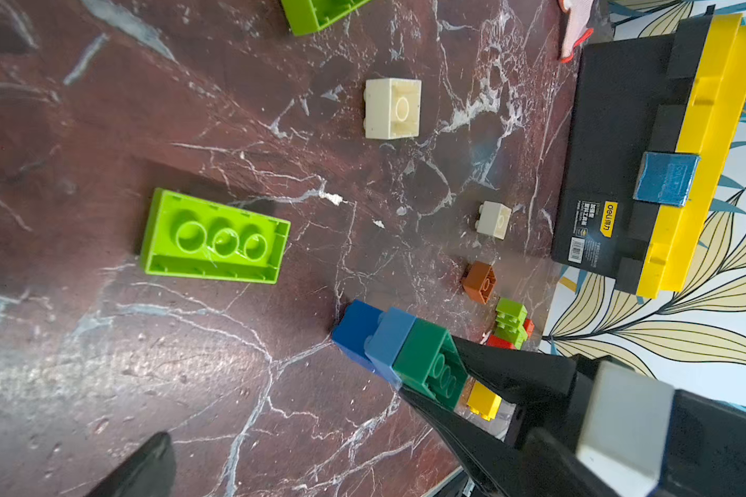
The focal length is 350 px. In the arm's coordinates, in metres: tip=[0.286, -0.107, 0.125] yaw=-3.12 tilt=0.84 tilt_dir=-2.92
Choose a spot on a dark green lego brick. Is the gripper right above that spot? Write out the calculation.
Dark green lego brick: at (429, 373)
Where the gripper would land: (175, 307)
Offset right in the picture ≈ 0.095 m
Offset up in the picture ≈ -0.046 m
Picture right, in the arm's axes = (cos(yaw), sin(yaw)) = (cos(-3.12), sin(-3.12)) = (-1.000, -0.022)
Picture up, in the arm's axes = (-sin(yaw), cos(yaw)) = (0.022, -1.000)
Move = offset right × picture right + offset up × picture up = 0.095 × (-1.000, -0.022) + (-0.046) × (0.022, -1.000) = (-0.096, 0.044) m
Target = tip + move = (0.286, -0.107) + (-0.096, 0.044) = (0.190, -0.063) m
Length of the move = √((-0.096)² + 0.044²) = 0.106 m
Lined up (within 0.02 m)? 0.106 ≥ 0.02, so no
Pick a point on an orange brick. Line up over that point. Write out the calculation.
Orange brick: at (480, 282)
Where the gripper would land: (175, 307)
Offset right in the picture ≈ 0.290 m
Offset up in the picture ≈ -0.076 m, after correcting for the viewing angle (in raw pixels, the point is above the landing spot)
Picture right, in the arm's axes = (cos(yaw), sin(yaw)) = (cos(-3.12), sin(-3.12)) = (-1.000, -0.022)
Picture up, in the arm's axes = (-sin(yaw), cos(yaw)) = (0.022, -1.000)
Move = offset right × picture right + offset up × picture up = 0.290 × (-1.000, -0.022) + (-0.076) × (0.022, -1.000) = (-0.292, 0.070) m
Target = tip + move = (0.286, -0.107) + (-0.292, 0.070) = (-0.006, -0.037) m
Length of the move = √((-0.292)² + 0.070²) = 0.300 m
Lined up before the move (within 0.02 m)? 0.300 ≥ 0.02, so no
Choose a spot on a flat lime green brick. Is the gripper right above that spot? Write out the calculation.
Flat lime green brick: at (215, 245)
Where the gripper would land: (175, 307)
Offset right in the picture ≈ 0.019 m
Offset up in the picture ≈ 0.026 m
Picture right, in the arm's axes = (cos(yaw), sin(yaw)) = (cos(-3.12), sin(-3.12)) = (-1.000, -0.022)
Picture up, in the arm's axes = (-sin(yaw), cos(yaw)) = (0.022, -1.000)
Move = offset right × picture right + offset up × picture up = 0.019 × (-1.000, -0.022) + 0.026 × (0.022, -1.000) = (-0.018, -0.026) m
Target = tip + move = (0.286, -0.107) + (-0.018, -0.026) = (0.268, -0.133) m
Length of the move = √((-0.018)² + (-0.026)²) = 0.032 m
Lined up (within 0.02 m)? 0.032 ≥ 0.02, so no
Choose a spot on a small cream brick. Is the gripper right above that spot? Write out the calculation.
Small cream brick: at (494, 220)
Where the gripper would land: (175, 307)
Offset right in the picture ≈ 0.310 m
Offset up in the picture ≈ -0.017 m, after correcting for the viewing angle (in raw pixels, the point is above the landing spot)
Picture right, in the arm's axes = (cos(yaw), sin(yaw)) = (cos(-3.12), sin(-3.12)) = (-1.000, -0.022)
Picture up, in the arm's axes = (-sin(yaw), cos(yaw)) = (0.022, -1.000)
Move = offset right × picture right + offset up × picture up = 0.310 × (-1.000, -0.022) + (-0.017) × (0.022, -1.000) = (-0.310, 0.010) m
Target = tip + move = (0.286, -0.107) + (-0.310, 0.010) = (-0.024, -0.097) m
Length of the move = √((-0.310)² + 0.010²) = 0.310 m
Lined up (within 0.02 m)? 0.310 ≥ 0.02, so no
